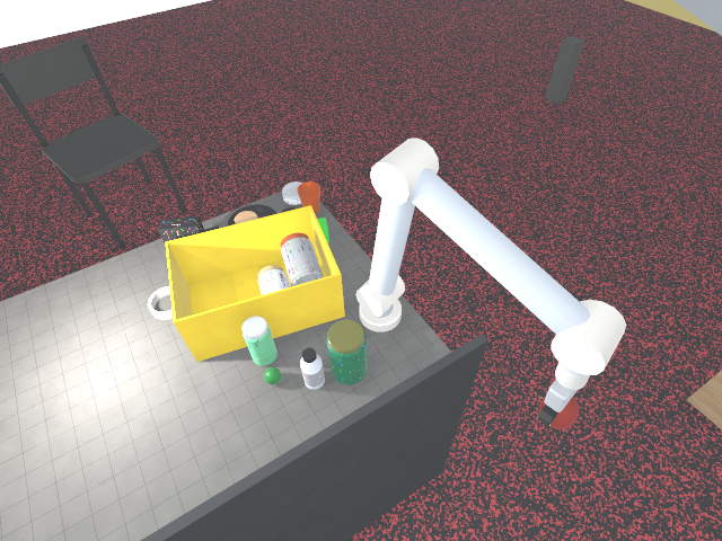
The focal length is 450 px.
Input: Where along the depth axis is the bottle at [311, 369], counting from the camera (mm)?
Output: 980 millimetres
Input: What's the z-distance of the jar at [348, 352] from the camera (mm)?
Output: 941 millimetres
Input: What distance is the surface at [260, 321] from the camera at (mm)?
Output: 1012 millimetres
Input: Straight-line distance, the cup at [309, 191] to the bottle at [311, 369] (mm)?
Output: 654 millimetres
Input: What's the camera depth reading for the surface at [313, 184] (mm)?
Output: 1417 millimetres
